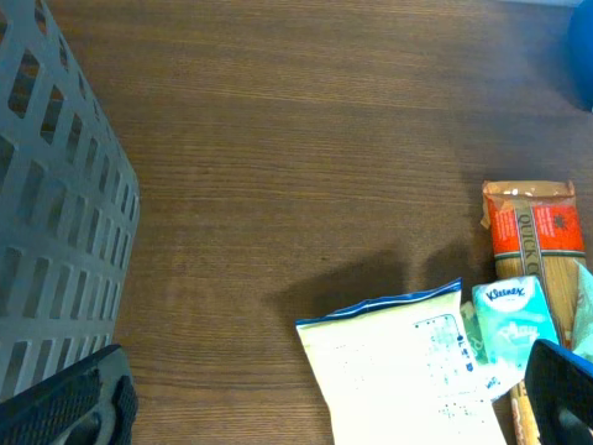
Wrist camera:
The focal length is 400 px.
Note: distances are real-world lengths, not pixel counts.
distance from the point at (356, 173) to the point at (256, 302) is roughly 0.15 m
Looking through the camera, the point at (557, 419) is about 0.08 m away.
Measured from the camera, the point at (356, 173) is 0.39 m away.
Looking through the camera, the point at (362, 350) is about 0.31 m away.
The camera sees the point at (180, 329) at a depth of 0.35 m.
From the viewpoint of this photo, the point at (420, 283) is 0.36 m away.
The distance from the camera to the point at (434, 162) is 0.40 m.
